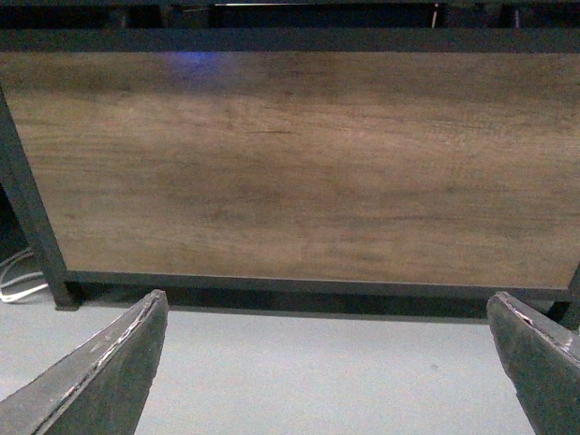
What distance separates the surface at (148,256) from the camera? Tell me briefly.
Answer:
From the viewpoint of this photo, the surface at (148,256) is 26.9 in away.
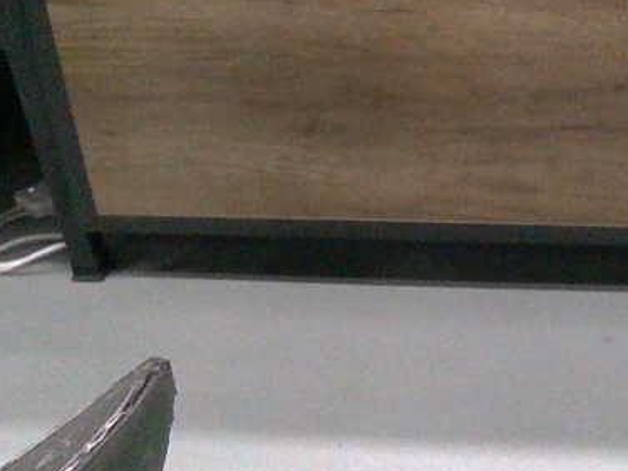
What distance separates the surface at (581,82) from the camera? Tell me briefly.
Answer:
From the viewpoint of this photo, the surface at (581,82) is 31.0 in away.
